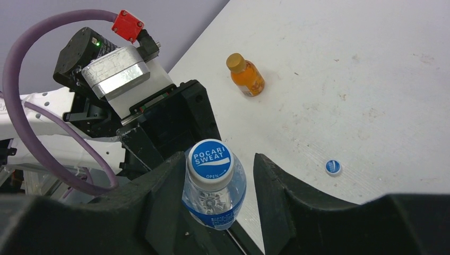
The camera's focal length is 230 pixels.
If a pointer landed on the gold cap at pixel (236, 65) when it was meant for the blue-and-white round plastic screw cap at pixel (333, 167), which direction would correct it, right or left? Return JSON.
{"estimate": "right"}
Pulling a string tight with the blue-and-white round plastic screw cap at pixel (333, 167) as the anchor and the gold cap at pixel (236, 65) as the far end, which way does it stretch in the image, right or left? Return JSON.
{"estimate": "left"}
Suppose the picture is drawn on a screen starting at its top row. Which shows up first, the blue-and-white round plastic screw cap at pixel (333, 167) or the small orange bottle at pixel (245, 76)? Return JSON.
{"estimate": "the small orange bottle"}
